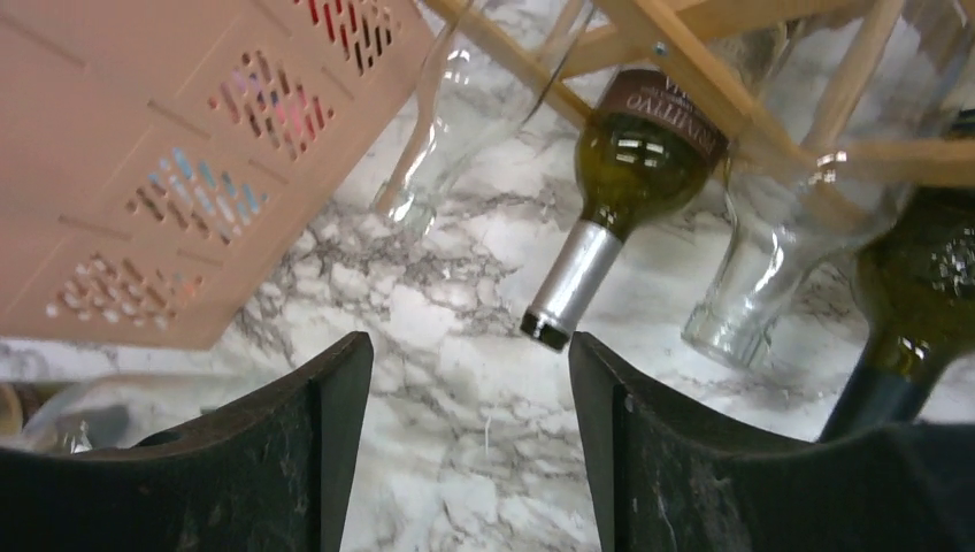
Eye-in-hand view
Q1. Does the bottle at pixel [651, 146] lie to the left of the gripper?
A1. No

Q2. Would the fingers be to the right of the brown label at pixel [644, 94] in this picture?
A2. No

